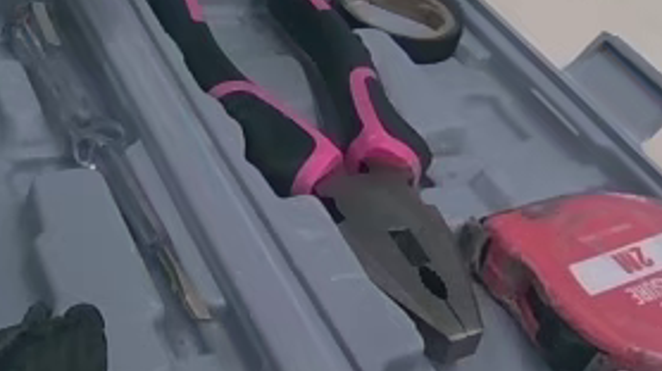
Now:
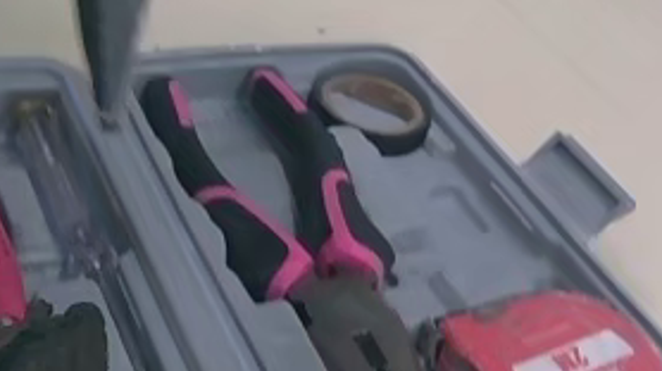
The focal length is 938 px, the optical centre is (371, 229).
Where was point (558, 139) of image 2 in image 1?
[604, 39]
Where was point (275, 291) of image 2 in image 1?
[301, 185]
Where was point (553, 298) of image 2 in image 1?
[609, 198]
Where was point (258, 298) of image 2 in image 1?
[283, 192]
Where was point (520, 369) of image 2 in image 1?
[578, 268]
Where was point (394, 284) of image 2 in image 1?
[431, 185]
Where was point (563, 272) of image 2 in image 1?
[614, 178]
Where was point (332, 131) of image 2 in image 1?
[357, 33]
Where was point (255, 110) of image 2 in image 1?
[273, 15]
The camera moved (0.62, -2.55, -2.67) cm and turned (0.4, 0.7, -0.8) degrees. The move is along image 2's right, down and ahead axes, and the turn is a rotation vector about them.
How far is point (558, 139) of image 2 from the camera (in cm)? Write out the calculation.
In image 1: (604, 39)
Lens distortion: small
Without the rotation = (604, 39) rotated by (-0.4, -0.7, 0.8) degrees = (594, 50)
Disparity in y = 50 - 139 = -89 px
Pixels from centre = 50 - 229 = -179 px
Depth = (focal length · move down - pixels from centre · move ahead) / disparity = (938 · (-2.55) - (-179) · (-2.67)) / (-89) = (-2391.9 - 477.93) / (-89) = -2869.83 / (-89) = 32.2 cm
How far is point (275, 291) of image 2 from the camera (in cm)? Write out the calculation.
In image 1: (301, 185)
Lens distortion: small
Without the rotation = (301, 185) rotated by (-0.4, -0.7, 0.8) degrees = (290, 190)
Disparity in y = 190 - 291 = -101 px
Pixels from centre = 190 - 229 = -39 px
Depth = (focal length · move down - pixels from centre · move ahead) / disparity = (938 · (-2.55) - (-39) · (-2.67)) / (-101) = (-2391.9 - 104.13) / (-101) = -2496.03 / (-101) = 24.7 cm
